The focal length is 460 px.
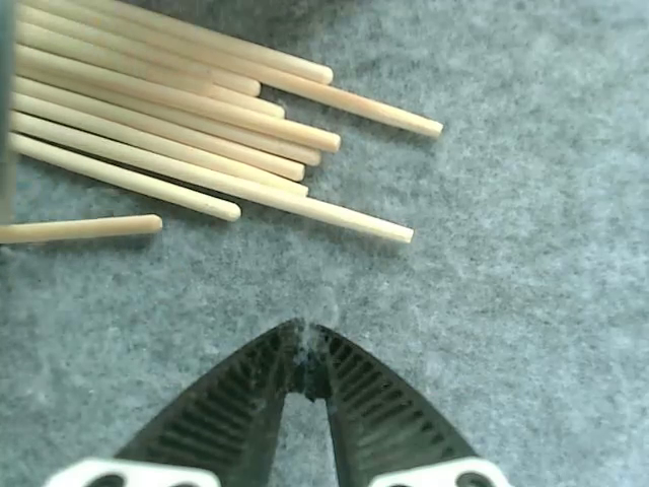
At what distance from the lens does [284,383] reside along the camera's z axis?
0.108 metres

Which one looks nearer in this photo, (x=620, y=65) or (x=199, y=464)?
(x=199, y=464)

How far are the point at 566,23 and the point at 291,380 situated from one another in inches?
5.55

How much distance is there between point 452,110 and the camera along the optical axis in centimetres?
14.7

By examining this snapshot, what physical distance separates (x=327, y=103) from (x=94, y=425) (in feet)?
0.397

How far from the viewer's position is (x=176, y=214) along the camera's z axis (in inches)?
5.76

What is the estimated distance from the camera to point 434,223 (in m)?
0.141

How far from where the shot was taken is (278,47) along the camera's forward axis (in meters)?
0.154

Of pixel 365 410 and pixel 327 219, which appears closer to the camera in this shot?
pixel 365 410

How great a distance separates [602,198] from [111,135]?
6.11 inches

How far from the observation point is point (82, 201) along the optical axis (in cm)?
14.8

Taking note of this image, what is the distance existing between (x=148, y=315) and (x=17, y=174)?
66mm

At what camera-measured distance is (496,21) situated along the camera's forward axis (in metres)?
0.151

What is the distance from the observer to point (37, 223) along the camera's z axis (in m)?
0.145

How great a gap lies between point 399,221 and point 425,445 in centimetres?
7.3

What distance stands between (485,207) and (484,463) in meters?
0.082

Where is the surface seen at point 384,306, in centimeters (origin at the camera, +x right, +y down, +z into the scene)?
(1.5, 1.9, 13.8)

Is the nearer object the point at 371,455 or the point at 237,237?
the point at 371,455

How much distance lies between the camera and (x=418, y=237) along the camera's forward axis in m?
0.141

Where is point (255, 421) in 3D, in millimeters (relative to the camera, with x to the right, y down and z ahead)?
(-16, 35, 89)

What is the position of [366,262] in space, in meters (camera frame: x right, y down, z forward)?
(0.009, 0.006, 0.140)
